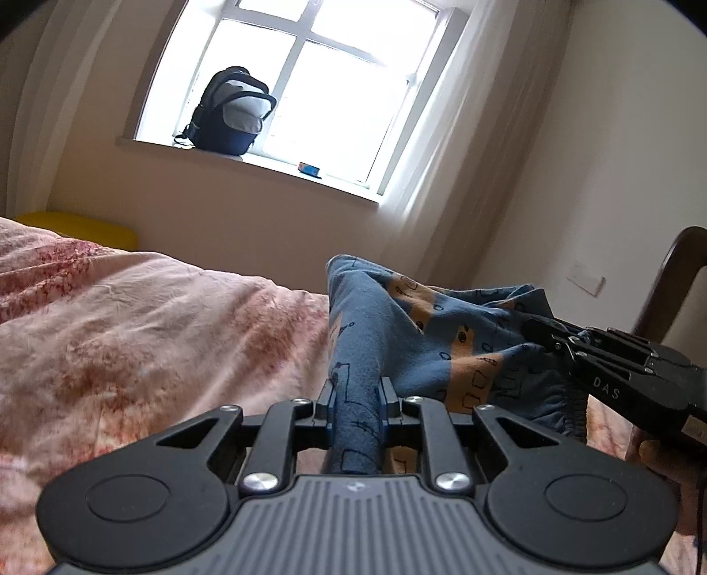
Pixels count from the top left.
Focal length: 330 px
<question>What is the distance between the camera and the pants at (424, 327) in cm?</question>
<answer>22.0 cm</answer>
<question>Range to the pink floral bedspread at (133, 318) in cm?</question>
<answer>24.2 cm</answer>
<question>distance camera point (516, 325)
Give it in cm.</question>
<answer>23.2 cm</answer>
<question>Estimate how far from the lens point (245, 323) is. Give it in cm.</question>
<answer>30.9 cm</answer>
